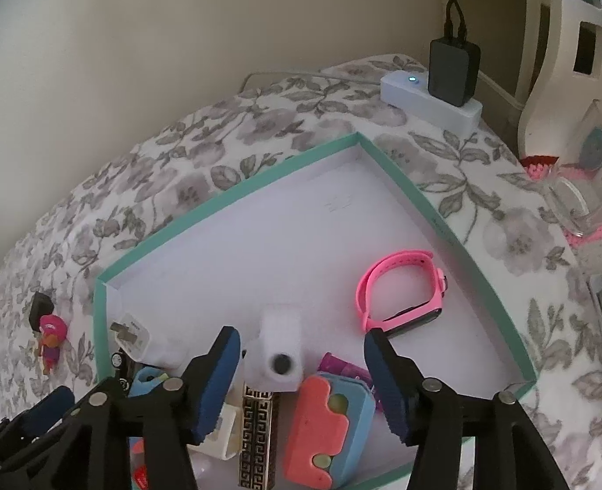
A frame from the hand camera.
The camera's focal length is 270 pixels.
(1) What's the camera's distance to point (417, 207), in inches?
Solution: 7.1 in.
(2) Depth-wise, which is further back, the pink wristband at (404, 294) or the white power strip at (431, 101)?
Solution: The white power strip, by depth.
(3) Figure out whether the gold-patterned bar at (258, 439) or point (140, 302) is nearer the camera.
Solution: The gold-patterned bar at (258, 439) is the nearer one.
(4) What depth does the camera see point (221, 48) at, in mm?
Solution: The depth is 329 mm.
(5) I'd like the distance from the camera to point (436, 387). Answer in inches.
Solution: Point (436, 387) sits about 2.7 in away.
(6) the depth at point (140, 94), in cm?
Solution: 35.2 cm from the camera.
